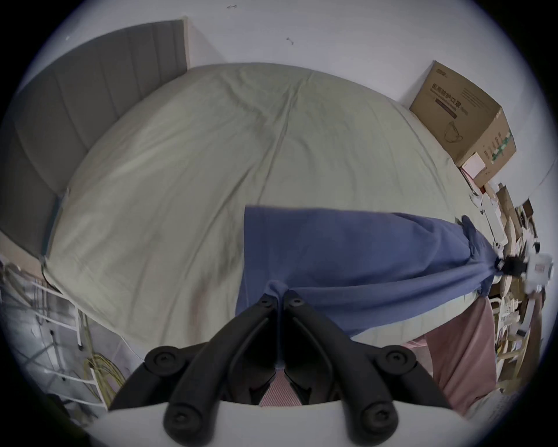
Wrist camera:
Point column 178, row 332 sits 0.115 meters from the camera.
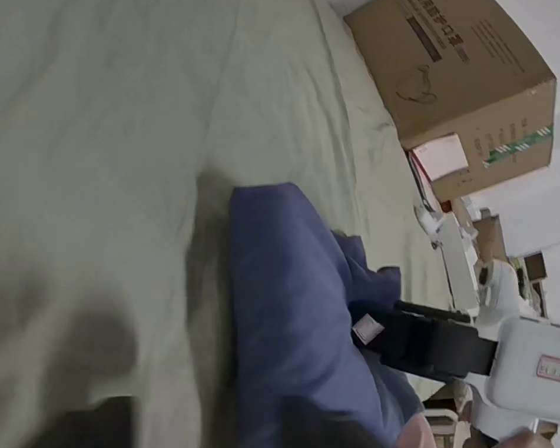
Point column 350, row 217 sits 0.357 meters from the camera.
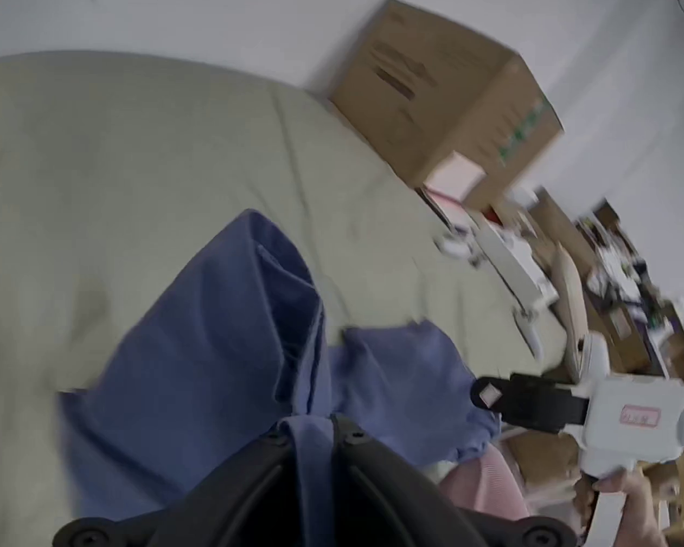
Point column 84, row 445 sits 0.139 meters from the camera.
